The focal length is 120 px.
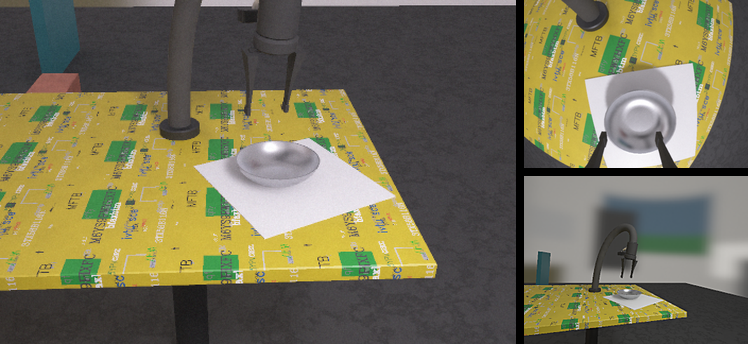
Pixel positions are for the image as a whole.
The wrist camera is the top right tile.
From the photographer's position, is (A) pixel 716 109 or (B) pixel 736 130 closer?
(A) pixel 716 109

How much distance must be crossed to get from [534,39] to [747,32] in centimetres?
195.8

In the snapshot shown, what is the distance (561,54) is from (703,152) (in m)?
1.47

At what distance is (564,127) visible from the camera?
28.6cm

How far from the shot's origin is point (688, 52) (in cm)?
27.1

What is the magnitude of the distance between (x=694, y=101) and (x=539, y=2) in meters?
0.64

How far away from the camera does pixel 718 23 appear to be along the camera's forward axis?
264mm

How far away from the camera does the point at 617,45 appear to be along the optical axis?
10.68 inches

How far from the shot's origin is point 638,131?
10.94 inches

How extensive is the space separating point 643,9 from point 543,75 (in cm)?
34.9

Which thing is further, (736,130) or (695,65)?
(736,130)

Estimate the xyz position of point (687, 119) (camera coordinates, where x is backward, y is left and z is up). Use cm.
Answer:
(-28.0, -13.8, -9.5)

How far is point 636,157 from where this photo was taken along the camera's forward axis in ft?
0.94

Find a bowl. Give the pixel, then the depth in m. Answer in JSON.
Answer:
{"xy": [639, 121], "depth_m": 0.276}

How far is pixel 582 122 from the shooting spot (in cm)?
28.4

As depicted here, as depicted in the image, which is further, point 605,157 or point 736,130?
point 736,130

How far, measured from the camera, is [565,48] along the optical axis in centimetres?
27.2

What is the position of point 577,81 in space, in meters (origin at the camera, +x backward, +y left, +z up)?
(-0.277, 0.153, 0.006)
